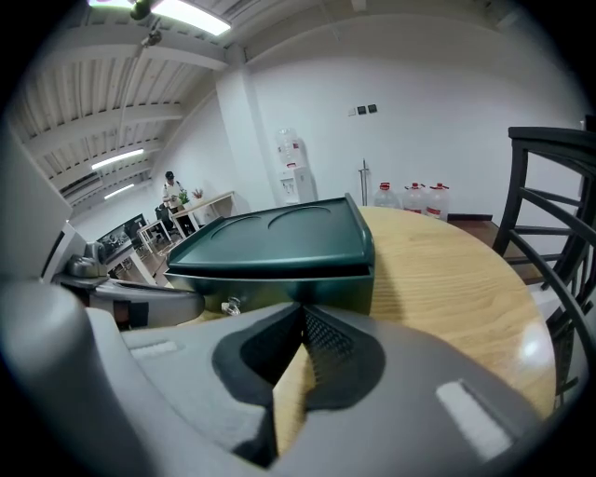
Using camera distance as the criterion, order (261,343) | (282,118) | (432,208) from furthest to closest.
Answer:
(282,118) → (432,208) → (261,343)

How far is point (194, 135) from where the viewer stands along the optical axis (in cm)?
191.8

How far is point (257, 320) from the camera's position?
0.076 meters

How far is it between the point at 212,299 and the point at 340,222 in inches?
5.93

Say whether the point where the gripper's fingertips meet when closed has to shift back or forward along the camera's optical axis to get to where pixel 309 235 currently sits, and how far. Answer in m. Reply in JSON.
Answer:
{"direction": "forward", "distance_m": 0.022}

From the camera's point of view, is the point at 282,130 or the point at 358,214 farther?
the point at 282,130

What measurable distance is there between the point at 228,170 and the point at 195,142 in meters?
1.045

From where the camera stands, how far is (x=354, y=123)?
3.944ft

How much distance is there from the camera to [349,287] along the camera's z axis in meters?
0.095

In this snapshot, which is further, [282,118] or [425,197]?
[282,118]

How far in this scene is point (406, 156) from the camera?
115.9 centimetres

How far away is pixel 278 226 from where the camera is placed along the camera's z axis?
152 mm

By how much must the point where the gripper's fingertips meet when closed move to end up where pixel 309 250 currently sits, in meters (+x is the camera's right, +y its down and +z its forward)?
(0.013, -0.044, 0.006)

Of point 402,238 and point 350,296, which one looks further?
point 402,238

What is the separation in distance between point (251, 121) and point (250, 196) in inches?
39.37

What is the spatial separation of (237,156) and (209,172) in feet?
3.473

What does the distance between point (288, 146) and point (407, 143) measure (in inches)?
49.69

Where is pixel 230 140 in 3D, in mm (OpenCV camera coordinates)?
(-976, -1342, 1581)

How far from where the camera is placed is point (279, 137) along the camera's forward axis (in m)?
1.341

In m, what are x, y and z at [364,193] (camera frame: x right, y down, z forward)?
(0.728, -0.527, 1.529)

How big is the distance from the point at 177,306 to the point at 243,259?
7.4 cm

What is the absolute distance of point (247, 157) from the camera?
5.413 feet

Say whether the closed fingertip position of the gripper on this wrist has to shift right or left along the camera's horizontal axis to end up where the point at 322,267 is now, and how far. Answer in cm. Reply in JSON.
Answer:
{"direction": "right", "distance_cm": 2.2}

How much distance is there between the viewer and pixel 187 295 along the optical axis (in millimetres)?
103

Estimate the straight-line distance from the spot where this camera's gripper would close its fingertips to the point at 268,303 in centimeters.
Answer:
2.3

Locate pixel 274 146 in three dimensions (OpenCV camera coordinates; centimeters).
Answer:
(-36.2, -119.5, 163.5)

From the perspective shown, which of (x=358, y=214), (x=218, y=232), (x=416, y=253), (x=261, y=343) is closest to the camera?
(x=261, y=343)
